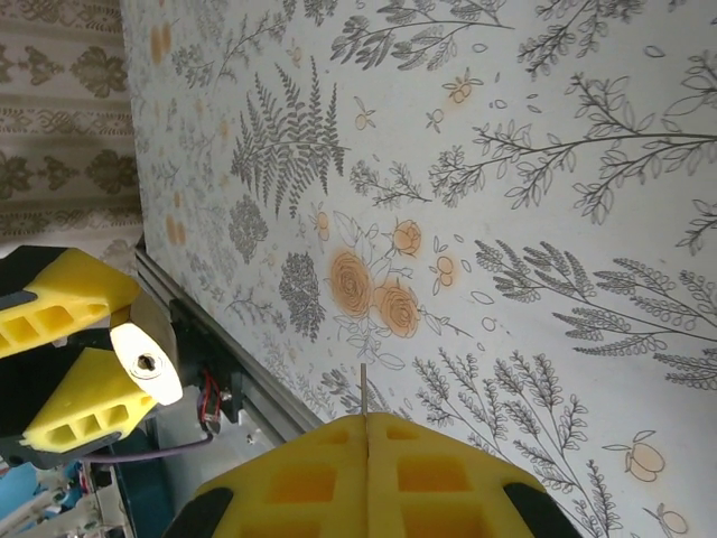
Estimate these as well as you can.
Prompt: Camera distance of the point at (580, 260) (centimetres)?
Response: about 14.8 centimetres

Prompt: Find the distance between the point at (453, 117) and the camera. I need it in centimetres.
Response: about 17.9 centimetres

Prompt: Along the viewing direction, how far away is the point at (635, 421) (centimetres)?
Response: about 14.2 centimetres

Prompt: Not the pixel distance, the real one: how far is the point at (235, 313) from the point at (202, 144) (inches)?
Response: about 6.3 inches

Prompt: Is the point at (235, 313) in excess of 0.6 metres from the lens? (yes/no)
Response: no

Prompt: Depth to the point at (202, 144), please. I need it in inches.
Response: about 15.9 inches

